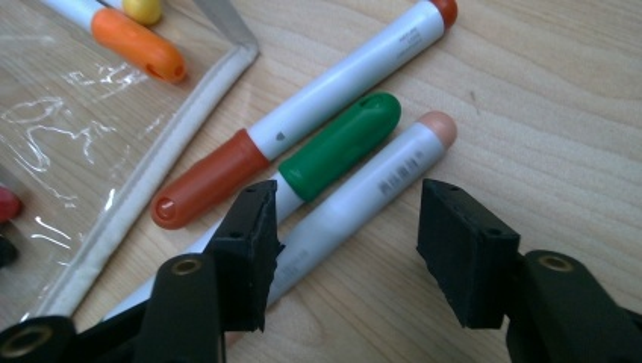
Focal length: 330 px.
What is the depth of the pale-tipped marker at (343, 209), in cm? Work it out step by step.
Actual size ≈ 1.4 cm
Edge pixels: (332, 196), (359, 228)
Size in pixels = √((359 − 332)² + (228 − 196)²) = 42 px
Distance from the camera = focal length × actual size / size in pixels = 330 × 1.4 / 42 = 11.0 cm
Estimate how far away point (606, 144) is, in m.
0.110
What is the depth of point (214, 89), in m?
0.134
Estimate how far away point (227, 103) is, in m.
0.138
